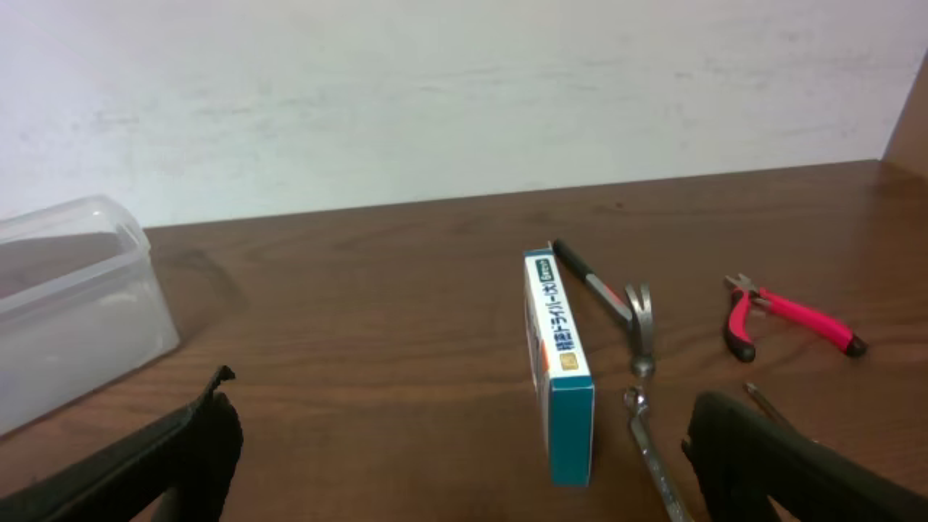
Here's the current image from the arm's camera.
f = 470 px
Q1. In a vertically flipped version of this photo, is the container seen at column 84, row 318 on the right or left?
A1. left

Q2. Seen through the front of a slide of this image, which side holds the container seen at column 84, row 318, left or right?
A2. left

